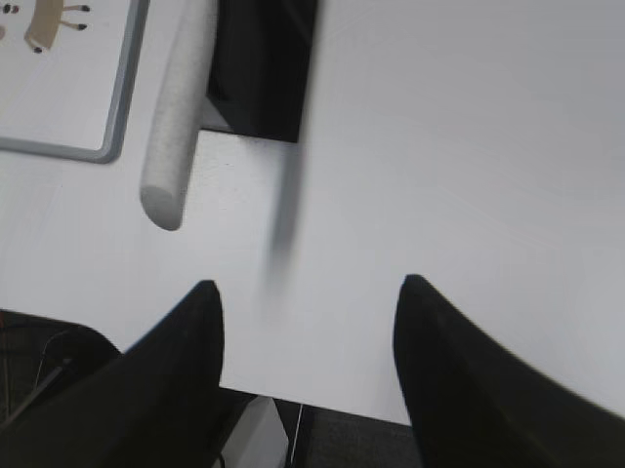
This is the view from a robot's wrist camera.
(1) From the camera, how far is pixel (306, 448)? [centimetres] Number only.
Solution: 102.8
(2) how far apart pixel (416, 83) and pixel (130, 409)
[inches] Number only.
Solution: 13.3
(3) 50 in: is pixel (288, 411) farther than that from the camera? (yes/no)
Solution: No.
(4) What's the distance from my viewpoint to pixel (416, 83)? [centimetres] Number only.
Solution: 36.4
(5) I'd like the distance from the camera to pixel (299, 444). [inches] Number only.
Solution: 40.3
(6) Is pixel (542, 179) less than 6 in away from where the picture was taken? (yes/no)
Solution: No.
